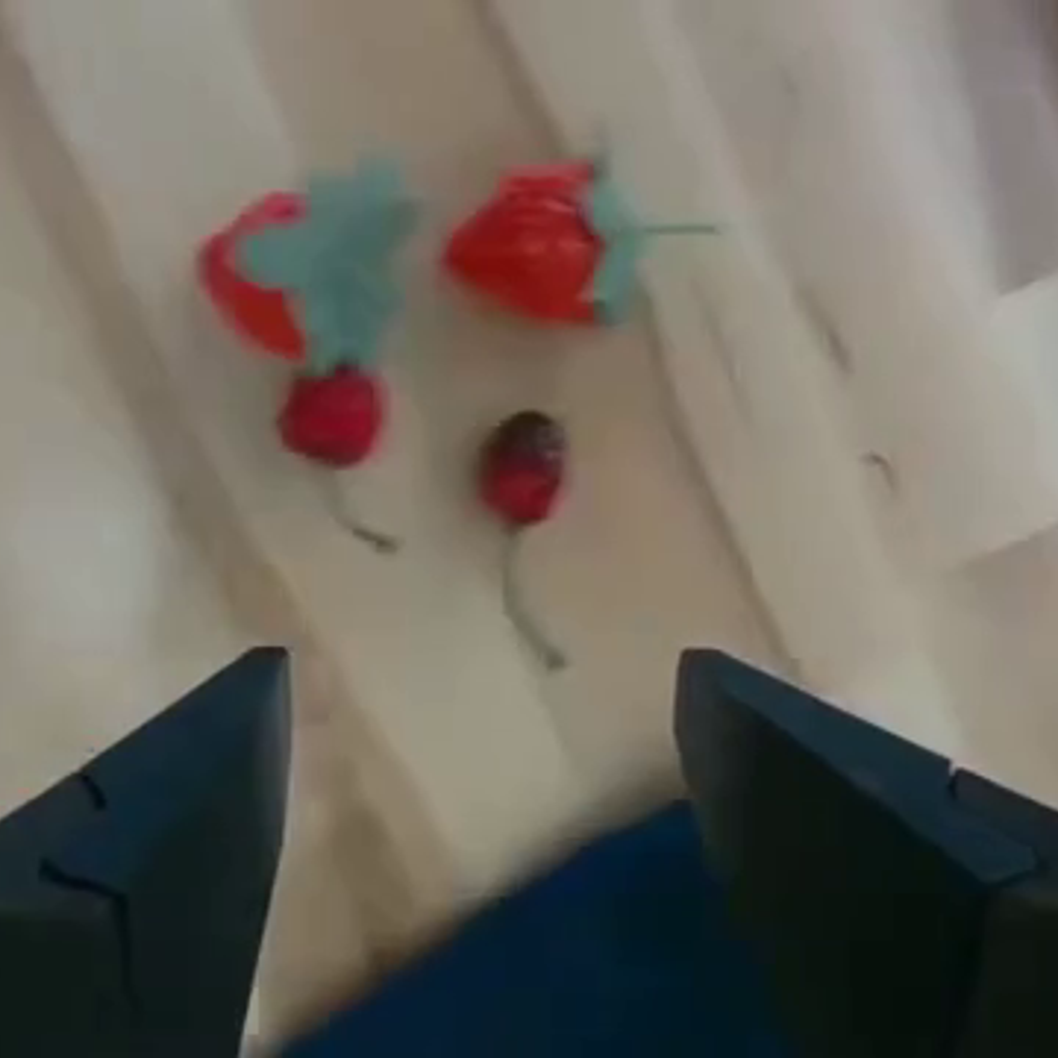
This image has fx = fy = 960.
### Tell me how wide the small red berry at pixel (x=336, y=418) is. Measure in meters.
0.021 meters

### Where along the depth axis is the small red berry at pixel (x=336, y=418), counting from the camera?
A: 0.026 meters
B: 0.100 meters
C: 0.051 meters
D: 0.196 meters
D: 0.196 meters

